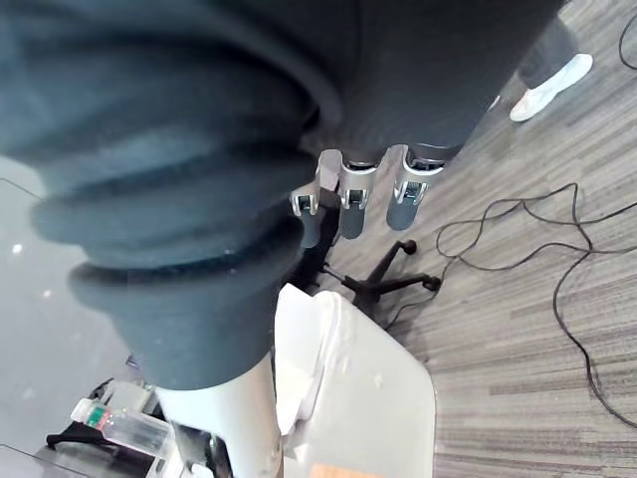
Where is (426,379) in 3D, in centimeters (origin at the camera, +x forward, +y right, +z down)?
(85.2, 32.1, 36.1)

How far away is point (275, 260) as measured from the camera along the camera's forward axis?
62 mm

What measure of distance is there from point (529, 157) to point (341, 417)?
37.46 inches

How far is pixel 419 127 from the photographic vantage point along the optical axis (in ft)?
0.26

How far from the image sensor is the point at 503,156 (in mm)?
1065

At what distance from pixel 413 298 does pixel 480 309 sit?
11.69 inches

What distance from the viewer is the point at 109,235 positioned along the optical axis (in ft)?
0.16

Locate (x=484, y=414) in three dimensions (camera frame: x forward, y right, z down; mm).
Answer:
(692, 393, 373)

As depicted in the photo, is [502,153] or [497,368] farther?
[502,153]

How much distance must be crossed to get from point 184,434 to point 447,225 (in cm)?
122.2

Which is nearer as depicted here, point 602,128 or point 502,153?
point 602,128

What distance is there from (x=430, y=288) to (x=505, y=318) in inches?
11.96

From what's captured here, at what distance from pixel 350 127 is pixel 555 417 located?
0.77 m

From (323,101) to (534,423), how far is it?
2.602 ft

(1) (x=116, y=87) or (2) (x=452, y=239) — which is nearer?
(1) (x=116, y=87)

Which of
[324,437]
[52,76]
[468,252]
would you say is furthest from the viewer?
[468,252]

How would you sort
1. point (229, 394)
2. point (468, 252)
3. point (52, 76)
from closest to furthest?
point (52, 76), point (229, 394), point (468, 252)

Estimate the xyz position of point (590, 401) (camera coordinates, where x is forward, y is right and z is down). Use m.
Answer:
(0.541, 0.505, 0.272)

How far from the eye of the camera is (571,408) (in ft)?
1.84

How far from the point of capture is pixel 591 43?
93.0 cm

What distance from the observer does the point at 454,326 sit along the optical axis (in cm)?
88.9

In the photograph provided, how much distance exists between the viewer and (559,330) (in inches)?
25.31

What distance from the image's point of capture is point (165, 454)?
54.3 cm
